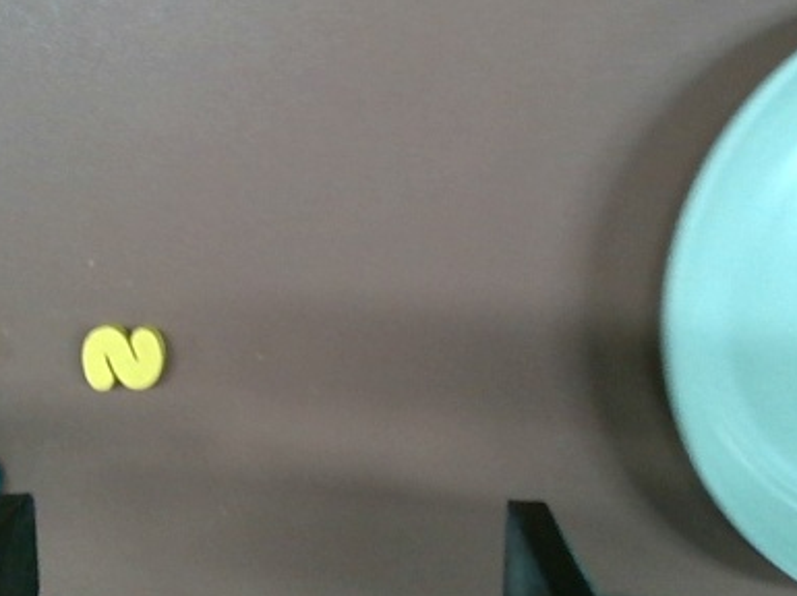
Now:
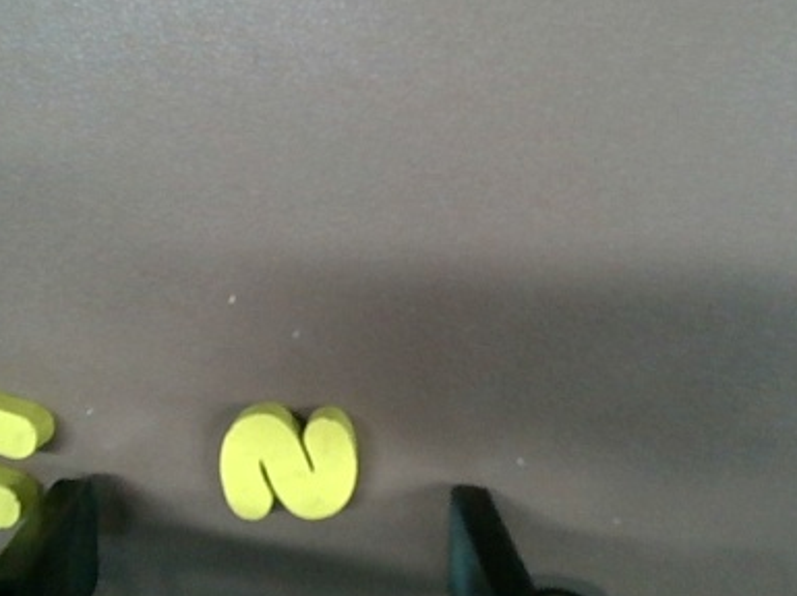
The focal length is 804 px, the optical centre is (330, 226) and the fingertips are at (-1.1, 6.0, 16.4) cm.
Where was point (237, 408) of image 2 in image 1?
[92, 325]
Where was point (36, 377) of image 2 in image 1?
out of view
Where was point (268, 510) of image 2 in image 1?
[111, 384]
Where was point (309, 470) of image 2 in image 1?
[134, 360]
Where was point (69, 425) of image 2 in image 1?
out of view
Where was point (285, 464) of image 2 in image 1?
[120, 356]
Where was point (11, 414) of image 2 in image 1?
out of view
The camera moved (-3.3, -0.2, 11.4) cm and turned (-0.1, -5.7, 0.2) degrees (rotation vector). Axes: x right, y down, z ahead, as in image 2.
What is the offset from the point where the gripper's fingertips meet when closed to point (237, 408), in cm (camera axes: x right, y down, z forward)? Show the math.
Match in image 1: (92, 325)
Lens distortion: small
Without the rotation = (92, 325) rotated by (0.1, 5.7, -0.2) degrees = (177, 322)
Disparity in y = 322 - 408 = -86 px
Pixels from centre = 322 - 226 = 96 px
Depth = (focal length × move down - pixels from centre × move ahead) / disparity = (804 × (-0.2) - 96 × 11.4) / (-86) = (-160.8 - 1094.4) / (-86) = -1255.2 / (-86) = 14.6 cm
Right of the camera = (x - centre x) × depth / focal length = (237 - 330) × 14.6 / 804 = -1.7 cm
Down from the camera = (y - centre y) × depth / focal length = (408 - 226) × 14.6 / 804 = 3.3 cm
Offset = (right, down, depth) - fingertips = (-1.7, 3.3, 14.6) - (-1.1, 6.0, 16.4) = (-0.6, -2.7, -1.8) cm
Between the fingers? no
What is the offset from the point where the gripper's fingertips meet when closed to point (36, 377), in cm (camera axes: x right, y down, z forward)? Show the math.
Match in image 1: out of view, so can't triangulate
Depth ≈ 15.4 cm
Right of the camera = (x - centre x) × depth / focal length = (36 - 330) × 15.4 / 804 = -5.6 cm
Down from the camera = (y - centre y) × depth / focal length = (377 - 226) × 15.4 / 804 = 2.9 cm
Offset = (right, down, depth) - fingertips = (-5.6, 2.9, 15.4) - (-1.1, 6.0, 16.4) = (-4.5, -3.1, -1.0) cm
Between the fingers? no
